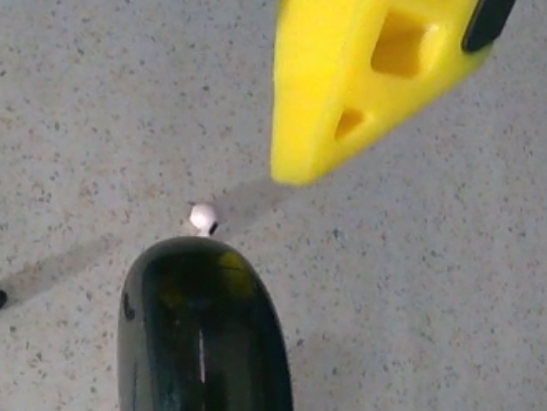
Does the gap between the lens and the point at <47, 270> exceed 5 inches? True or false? true
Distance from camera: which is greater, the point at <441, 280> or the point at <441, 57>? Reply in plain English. Of the point at <441, 280> and the point at <441, 57>, the one with the larger depth is the point at <441, 280>.
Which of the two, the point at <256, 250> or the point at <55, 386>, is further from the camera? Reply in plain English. Given the point at <256, 250> and the point at <55, 386>, the farther one from the lens is the point at <256, 250>.
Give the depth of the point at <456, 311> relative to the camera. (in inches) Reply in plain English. Along the camera's viewing axis, the point at <456, 311> is 16.6 inches out.
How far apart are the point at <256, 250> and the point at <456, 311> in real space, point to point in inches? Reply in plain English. The 3D distance between the point at <256, 250> and the point at <456, 311> comes to 5.6 inches.
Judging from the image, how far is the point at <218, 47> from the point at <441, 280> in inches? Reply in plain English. Measured in 3D, the distance from the point at <218, 47> to the point at <441, 280> is 8.0 inches.
